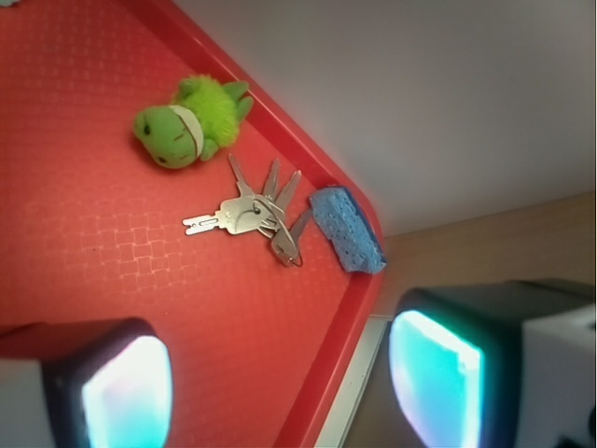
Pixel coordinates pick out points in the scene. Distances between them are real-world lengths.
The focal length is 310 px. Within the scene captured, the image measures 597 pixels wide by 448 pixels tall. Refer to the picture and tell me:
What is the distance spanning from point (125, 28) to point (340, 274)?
0.219 m

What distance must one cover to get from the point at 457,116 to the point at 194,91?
0.487 ft

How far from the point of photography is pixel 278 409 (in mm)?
189

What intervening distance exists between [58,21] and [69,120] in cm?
6.3

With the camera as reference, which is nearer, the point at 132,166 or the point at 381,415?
the point at 132,166

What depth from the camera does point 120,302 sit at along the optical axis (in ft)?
0.500

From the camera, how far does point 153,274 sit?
164 millimetres

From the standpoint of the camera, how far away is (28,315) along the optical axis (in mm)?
130

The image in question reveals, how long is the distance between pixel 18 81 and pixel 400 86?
205 mm

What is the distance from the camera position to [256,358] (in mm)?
187

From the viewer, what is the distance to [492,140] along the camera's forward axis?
0.560 feet

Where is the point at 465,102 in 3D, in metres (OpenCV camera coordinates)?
(0.100, -0.069, 0.162)

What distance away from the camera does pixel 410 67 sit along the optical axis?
16.2 centimetres

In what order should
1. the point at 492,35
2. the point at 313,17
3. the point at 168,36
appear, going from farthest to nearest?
the point at 168,36 > the point at 313,17 > the point at 492,35

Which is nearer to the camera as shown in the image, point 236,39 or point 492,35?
point 492,35

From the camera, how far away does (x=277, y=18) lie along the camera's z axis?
6.71 inches

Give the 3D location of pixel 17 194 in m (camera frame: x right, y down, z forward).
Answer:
(-0.126, -0.016, 0.135)

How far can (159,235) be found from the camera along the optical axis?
16.9 cm

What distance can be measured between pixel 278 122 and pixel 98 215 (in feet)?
0.418

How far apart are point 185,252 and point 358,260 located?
0.122m

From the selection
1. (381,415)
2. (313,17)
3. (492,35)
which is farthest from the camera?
(381,415)

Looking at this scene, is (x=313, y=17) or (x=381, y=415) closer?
(x=313, y=17)

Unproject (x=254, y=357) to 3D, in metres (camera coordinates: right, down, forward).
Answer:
(-0.018, 0.079, 0.187)
